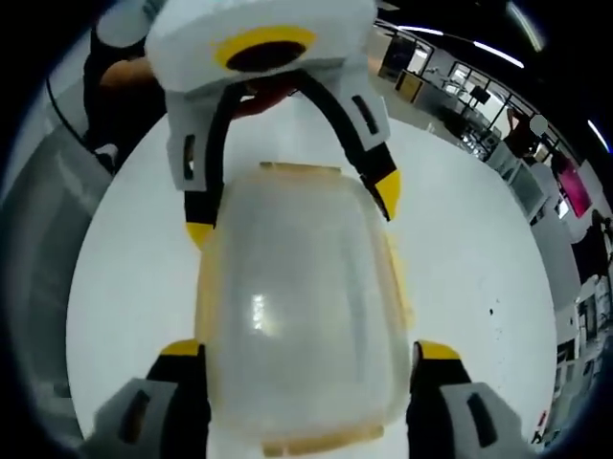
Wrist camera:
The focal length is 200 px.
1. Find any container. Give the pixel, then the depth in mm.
x=297, y=306, 142 millimetres
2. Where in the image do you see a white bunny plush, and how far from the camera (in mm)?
I can't spot any white bunny plush.
